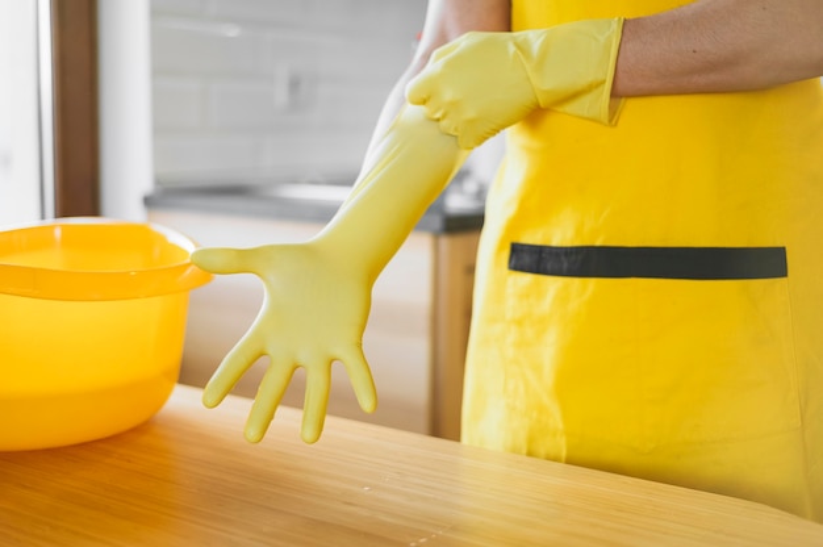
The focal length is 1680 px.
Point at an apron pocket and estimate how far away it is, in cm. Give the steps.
Position in the image: (651, 343)
Edges: (509, 335), (793, 351)
Apparent size = √((793 − 509)² + (351 − 335)²) = 284 px
Actual size ≈ 27.2 cm
Distance = focal length × actual size / apparent size = 1680 × 27.2 / 284 = 160.9 cm
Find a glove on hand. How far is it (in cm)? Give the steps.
Position in the image: (331, 278)
Edges: (247, 438), (431, 122)
Apparent size = √((431 − 247)² + (438 − 122)²) = 366 px
Actual size ≈ 30.5 cm
Distance = focal length × actual size / apparent size = 1680 × 30.5 / 366 = 140.0 cm
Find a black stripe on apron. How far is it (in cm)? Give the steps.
Position in the image: (651, 262)
Edges: (509, 259), (785, 264)
Apparent size = √((785 − 509)² + (264 − 259)²) = 276 px
Actual size ≈ 26.4 cm
Distance = focal length × actual size / apparent size = 1680 × 26.4 / 276 = 160.7 cm
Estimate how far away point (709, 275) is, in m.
1.591
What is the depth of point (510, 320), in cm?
169.2
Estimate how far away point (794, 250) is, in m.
1.621
